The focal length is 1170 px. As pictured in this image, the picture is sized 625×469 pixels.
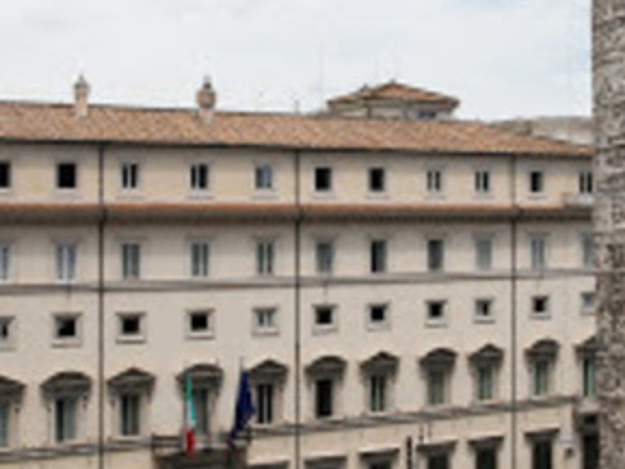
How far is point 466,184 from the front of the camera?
42830mm

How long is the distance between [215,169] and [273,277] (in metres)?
4.11

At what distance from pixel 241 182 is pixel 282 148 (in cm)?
183

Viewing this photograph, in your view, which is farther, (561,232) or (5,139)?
(561,232)

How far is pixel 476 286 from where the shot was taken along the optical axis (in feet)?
140

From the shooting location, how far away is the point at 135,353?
122ft

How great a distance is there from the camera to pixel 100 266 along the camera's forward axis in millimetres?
36638

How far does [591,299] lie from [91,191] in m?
19.9

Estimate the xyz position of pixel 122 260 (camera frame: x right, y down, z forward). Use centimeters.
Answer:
(-599, 79, 3700)

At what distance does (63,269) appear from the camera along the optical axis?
36234mm

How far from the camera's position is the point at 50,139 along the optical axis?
3566cm

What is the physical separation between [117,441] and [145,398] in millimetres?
1559

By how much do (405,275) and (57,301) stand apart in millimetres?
12320

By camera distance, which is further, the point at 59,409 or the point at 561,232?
the point at 561,232

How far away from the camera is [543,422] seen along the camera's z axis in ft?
145

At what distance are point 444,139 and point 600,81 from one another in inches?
992

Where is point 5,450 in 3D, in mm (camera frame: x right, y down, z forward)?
(-9113, 6376, 35283)

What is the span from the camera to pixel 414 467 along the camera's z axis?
41534 millimetres

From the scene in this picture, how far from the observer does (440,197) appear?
42.4m

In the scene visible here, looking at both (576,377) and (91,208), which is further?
(576,377)

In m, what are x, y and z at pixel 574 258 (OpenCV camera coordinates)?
(10.03, 0.88, 45.04)
